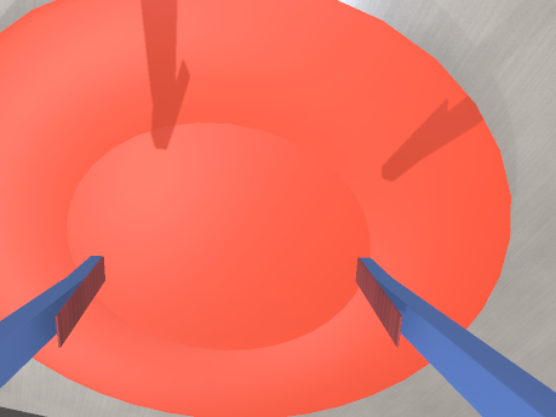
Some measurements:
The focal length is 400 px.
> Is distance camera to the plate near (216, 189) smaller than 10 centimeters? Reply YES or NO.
NO.
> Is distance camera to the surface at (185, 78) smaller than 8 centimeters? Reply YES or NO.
NO.
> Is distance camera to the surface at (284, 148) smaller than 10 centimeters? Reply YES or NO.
NO.
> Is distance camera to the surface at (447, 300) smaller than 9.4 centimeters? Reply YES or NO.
NO.
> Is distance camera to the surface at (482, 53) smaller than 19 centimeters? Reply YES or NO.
YES.
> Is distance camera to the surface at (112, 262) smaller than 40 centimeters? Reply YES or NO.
YES.
